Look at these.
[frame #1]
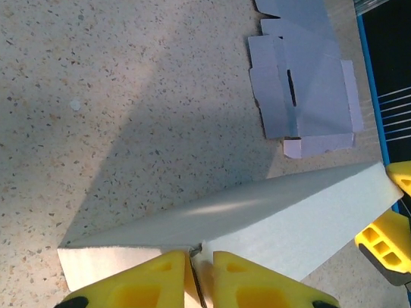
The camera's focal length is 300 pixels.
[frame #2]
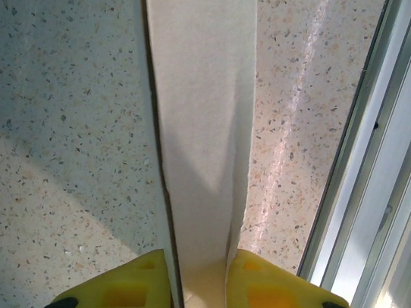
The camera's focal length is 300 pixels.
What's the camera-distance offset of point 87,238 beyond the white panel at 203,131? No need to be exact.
Roughly 144 mm.
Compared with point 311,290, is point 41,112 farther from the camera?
Yes.
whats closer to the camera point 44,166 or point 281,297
Point 281,297.
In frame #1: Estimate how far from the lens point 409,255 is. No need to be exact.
Roughly 221 mm.
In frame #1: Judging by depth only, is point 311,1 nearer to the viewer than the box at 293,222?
No.
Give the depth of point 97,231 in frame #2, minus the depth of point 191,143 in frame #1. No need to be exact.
-63 mm.
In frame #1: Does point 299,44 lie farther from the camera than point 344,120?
No.
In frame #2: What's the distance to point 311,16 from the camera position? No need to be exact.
Roughly 194 mm.
